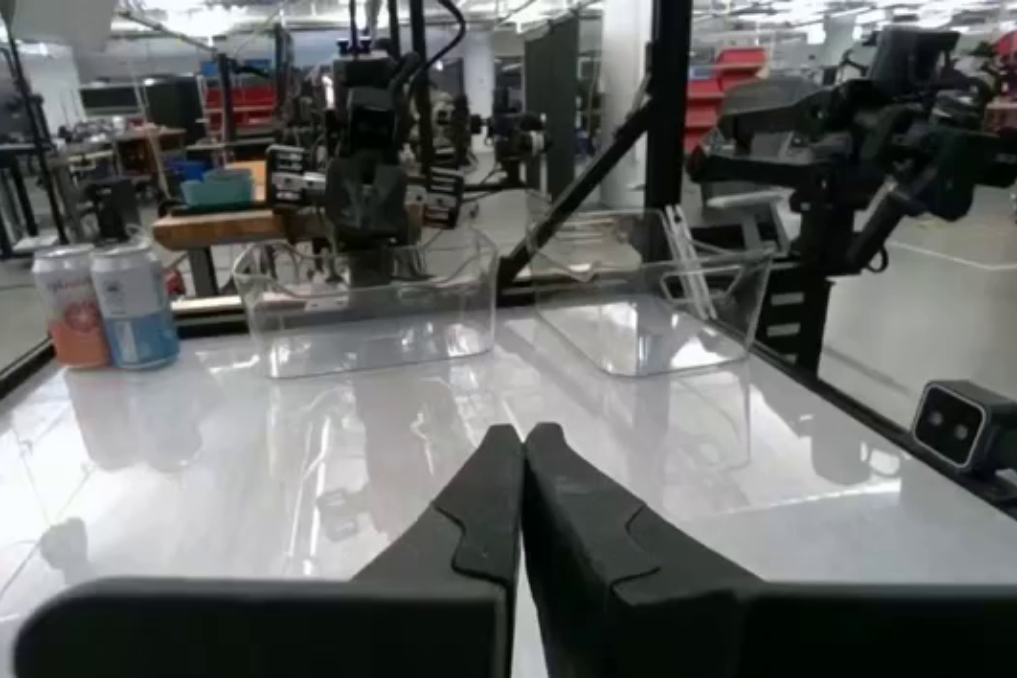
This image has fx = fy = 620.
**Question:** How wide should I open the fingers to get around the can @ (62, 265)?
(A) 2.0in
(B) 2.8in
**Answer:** A

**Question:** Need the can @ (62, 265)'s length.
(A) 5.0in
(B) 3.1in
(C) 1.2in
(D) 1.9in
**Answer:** A

